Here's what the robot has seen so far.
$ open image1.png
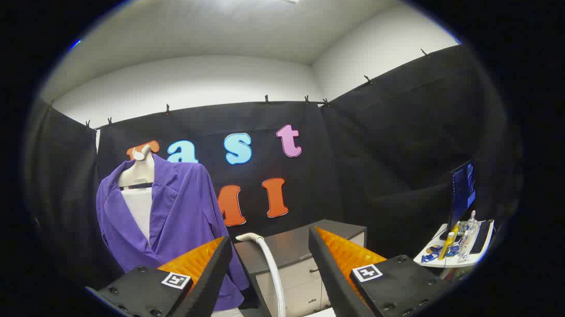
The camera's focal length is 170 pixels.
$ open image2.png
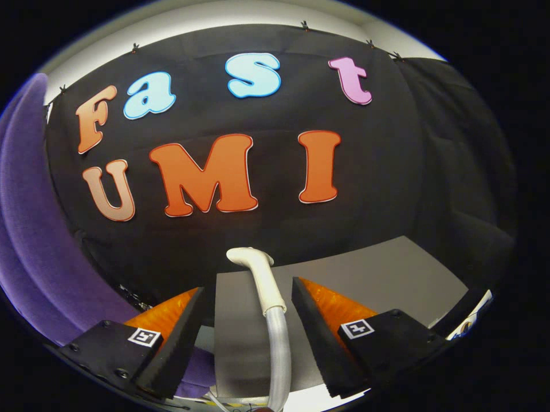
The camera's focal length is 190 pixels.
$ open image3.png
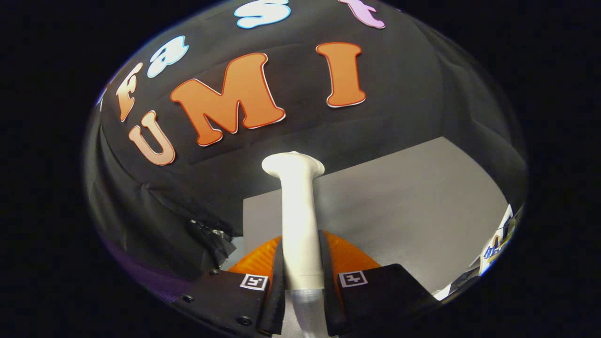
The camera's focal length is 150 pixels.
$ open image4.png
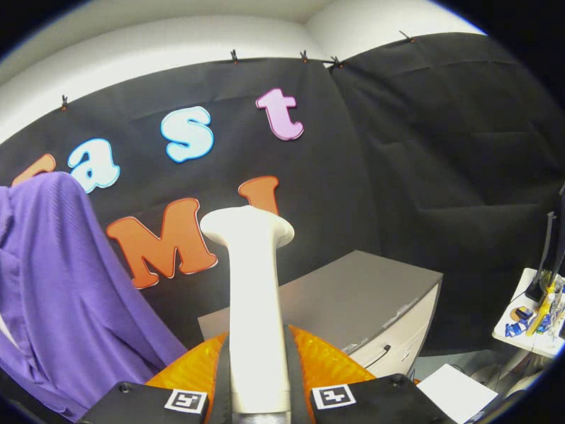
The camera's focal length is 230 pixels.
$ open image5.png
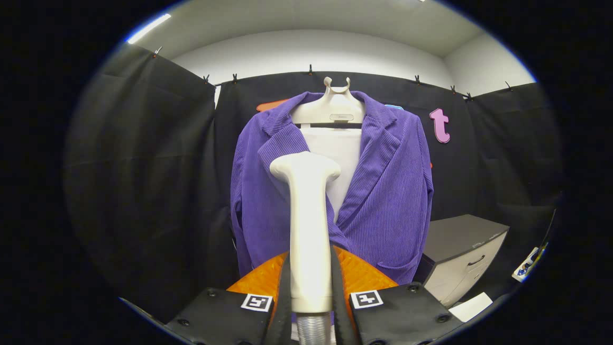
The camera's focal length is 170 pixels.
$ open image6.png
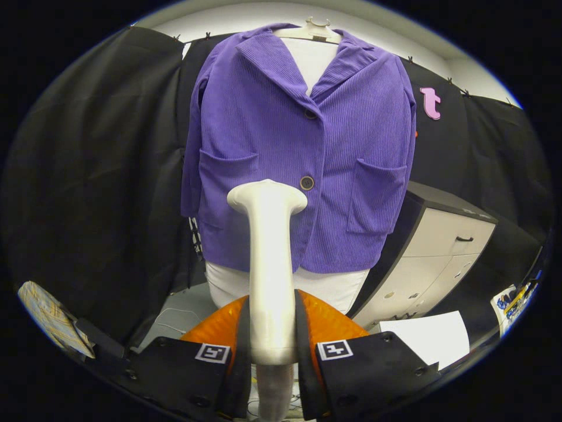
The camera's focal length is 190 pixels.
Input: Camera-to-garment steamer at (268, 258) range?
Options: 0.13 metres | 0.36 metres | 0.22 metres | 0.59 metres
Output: 0.13 metres
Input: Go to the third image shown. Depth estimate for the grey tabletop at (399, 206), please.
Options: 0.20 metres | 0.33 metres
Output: 0.20 metres
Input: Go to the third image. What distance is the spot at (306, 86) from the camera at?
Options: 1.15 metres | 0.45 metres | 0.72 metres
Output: 0.45 metres
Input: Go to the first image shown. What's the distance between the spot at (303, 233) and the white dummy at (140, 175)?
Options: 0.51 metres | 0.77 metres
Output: 0.77 metres
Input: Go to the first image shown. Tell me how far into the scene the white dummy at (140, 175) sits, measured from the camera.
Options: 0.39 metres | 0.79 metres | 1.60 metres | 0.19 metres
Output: 0.39 metres
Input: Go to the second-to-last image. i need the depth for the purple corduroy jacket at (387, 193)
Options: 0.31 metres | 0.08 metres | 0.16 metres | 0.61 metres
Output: 0.31 metres
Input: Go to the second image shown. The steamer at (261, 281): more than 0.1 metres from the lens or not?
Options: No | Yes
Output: Yes
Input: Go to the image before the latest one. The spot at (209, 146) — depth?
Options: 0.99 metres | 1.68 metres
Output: 0.99 metres
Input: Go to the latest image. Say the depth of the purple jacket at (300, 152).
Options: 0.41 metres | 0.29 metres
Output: 0.29 metres
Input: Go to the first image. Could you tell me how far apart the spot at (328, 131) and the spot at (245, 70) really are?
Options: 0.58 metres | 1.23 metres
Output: 1.23 metres
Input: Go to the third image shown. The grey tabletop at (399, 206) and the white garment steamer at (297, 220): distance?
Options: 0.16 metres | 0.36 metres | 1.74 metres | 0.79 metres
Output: 0.16 metres
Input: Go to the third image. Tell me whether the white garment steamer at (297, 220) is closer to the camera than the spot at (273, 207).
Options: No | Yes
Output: Yes
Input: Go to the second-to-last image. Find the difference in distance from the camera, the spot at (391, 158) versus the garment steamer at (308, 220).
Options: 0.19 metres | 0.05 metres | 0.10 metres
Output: 0.19 metres
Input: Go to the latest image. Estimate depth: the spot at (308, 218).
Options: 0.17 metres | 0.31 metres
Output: 0.31 metres
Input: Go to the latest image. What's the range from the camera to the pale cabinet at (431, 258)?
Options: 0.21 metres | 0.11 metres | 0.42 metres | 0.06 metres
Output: 0.42 metres
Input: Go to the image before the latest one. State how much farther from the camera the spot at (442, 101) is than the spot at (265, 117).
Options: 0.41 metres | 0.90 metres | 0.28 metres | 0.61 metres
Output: 0.61 metres
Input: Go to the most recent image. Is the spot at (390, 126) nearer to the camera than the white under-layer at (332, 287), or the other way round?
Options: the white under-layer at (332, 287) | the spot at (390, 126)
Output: the spot at (390, 126)
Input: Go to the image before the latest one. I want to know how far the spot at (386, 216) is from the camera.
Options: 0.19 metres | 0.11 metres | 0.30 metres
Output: 0.30 metres
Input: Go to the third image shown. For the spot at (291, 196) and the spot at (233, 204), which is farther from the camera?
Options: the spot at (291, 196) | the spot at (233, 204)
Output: the spot at (233, 204)
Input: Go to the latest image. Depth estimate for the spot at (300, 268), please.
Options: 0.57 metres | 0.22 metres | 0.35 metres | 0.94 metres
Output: 0.35 metres
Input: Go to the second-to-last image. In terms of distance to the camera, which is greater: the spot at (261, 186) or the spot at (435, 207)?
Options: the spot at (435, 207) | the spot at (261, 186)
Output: the spot at (435, 207)
